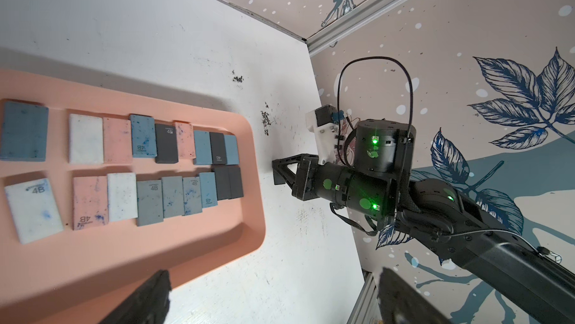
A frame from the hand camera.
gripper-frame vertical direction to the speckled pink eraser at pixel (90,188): Down
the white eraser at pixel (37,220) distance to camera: 172 millimeters
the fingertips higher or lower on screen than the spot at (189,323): Higher
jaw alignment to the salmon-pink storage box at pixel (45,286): 186 millimeters left, 80 millimeters down
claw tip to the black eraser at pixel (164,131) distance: 227 millimeters
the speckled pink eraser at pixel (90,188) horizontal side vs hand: Left
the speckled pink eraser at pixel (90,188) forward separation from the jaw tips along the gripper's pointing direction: 105 millimeters
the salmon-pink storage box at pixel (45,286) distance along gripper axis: 50 millimeters
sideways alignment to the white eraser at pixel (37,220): 189 millimeters left
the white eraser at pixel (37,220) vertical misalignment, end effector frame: 32 millimeters down
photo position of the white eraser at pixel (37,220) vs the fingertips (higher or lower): Higher
